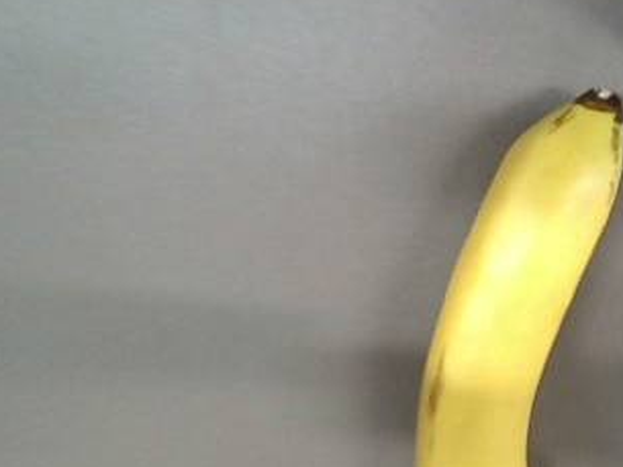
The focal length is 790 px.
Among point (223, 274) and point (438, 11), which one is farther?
point (223, 274)

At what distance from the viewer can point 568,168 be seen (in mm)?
216

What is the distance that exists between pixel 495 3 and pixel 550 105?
3.7 centimetres

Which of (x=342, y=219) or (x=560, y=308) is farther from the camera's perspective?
(x=342, y=219)

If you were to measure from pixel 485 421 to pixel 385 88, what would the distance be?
110 millimetres

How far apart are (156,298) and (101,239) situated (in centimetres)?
2.7

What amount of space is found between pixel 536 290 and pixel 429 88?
75 mm

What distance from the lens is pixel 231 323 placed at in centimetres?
28.2

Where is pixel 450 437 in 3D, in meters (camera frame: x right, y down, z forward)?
(0.042, 0.062, 0.235)

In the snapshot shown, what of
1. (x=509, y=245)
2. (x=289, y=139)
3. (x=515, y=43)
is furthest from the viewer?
(x=289, y=139)

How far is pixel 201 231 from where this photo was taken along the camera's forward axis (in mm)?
278

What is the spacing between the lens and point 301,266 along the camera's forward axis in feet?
0.896

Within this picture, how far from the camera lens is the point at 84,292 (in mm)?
291

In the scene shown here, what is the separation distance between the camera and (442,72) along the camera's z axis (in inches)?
9.89

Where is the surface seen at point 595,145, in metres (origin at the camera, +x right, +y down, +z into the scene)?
(0.080, -0.025, 0.215)

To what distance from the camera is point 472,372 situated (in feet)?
0.756

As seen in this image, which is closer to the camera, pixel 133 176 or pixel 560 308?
pixel 560 308

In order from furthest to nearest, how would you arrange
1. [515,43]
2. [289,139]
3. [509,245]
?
[289,139], [515,43], [509,245]

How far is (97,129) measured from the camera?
0.913 ft

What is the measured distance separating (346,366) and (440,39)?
0.377 ft

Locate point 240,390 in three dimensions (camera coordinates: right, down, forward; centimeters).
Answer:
(-2.4, 5.5, 28.7)

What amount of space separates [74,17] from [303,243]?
4.07 inches

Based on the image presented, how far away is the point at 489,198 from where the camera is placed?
0.232 m
